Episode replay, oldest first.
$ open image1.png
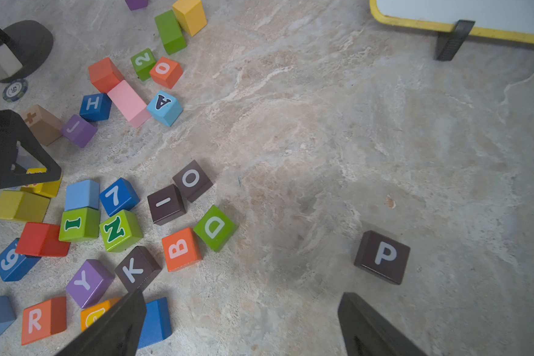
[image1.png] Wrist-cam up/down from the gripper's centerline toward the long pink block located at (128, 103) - Up.
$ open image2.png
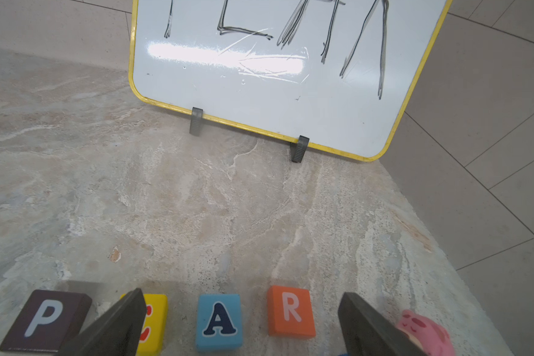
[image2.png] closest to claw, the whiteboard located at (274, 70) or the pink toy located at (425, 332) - The pink toy.
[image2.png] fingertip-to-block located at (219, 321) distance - 0.054m.
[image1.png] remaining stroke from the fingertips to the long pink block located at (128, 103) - 0.212m.
